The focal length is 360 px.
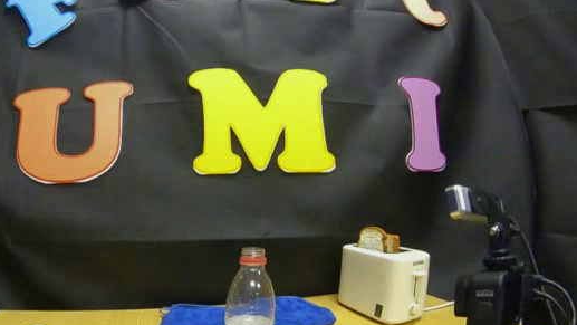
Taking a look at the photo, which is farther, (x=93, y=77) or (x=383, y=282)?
(x=93, y=77)

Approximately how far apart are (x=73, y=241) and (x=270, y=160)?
493 mm

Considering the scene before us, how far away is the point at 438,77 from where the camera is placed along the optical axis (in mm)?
1044

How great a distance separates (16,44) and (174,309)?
2.924 ft

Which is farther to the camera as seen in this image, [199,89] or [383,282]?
[199,89]

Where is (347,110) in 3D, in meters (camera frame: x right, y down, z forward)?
(0.160, -0.158, 0.928)

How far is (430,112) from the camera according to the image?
100.1 centimetres

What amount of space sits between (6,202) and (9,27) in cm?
60.1

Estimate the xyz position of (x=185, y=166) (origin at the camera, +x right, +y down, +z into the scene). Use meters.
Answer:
(-0.222, 0.009, 0.760)

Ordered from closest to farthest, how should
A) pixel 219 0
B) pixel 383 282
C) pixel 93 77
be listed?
pixel 383 282
pixel 93 77
pixel 219 0

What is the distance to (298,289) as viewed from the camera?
812mm

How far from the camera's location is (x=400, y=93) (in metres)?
0.990

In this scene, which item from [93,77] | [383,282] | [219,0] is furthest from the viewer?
[219,0]

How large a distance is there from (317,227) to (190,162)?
0.339 m

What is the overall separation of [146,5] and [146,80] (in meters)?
0.284

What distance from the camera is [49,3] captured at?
31.15 inches

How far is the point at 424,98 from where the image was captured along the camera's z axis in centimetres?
100.7

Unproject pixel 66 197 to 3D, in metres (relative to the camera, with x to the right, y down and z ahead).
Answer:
(-0.473, 0.068, 0.658)

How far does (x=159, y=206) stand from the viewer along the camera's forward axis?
71.5 cm

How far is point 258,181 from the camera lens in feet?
2.647

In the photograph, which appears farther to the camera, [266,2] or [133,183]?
[266,2]

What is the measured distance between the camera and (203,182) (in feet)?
2.500

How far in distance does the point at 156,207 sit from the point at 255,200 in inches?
8.58
